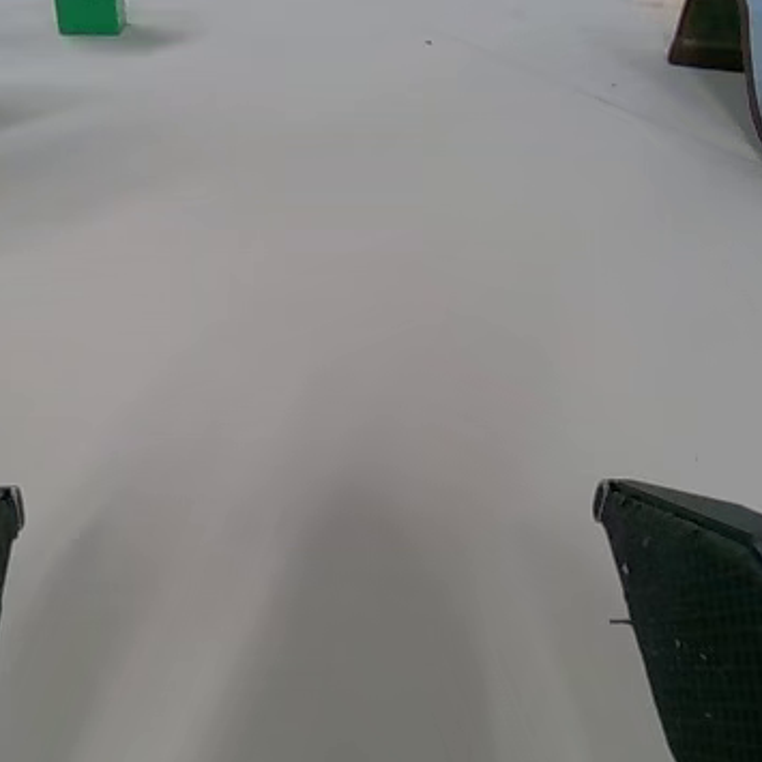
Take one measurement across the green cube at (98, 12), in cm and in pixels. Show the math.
Real span ≈ 3.4 cm
Endpoints: (56, 12), (123, 12)
Span in pixels = 123 - 56 = 67 px
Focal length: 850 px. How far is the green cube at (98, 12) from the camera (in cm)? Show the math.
Distance from the camera = focal length * real span / span in pixels = 850 * 3.4 / 67 = 43.1 cm
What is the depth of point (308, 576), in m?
0.14
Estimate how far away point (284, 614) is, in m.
0.14
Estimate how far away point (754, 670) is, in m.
0.07
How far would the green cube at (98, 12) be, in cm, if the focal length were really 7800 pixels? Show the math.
Distance from the camera = focal length * real span / span in pixels = 7800 * 3.4 / 67 = 395.8 cm
